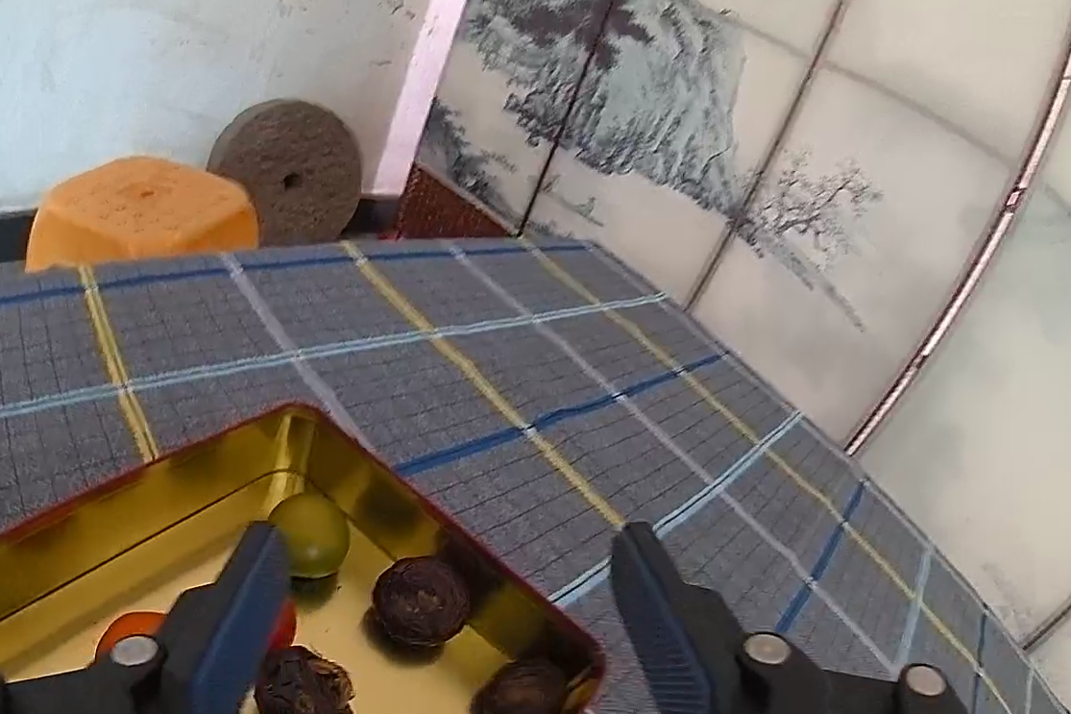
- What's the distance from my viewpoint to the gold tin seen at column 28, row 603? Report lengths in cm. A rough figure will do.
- Depth: 18 centimeters.
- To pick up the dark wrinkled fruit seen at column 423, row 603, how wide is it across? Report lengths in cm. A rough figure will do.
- About 4 centimeters across.
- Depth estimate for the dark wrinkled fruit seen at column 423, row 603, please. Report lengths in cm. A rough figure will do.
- About 23 centimeters from the camera.
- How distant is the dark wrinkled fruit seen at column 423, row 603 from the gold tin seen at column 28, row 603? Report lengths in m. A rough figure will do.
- It comes to 0.17 meters.
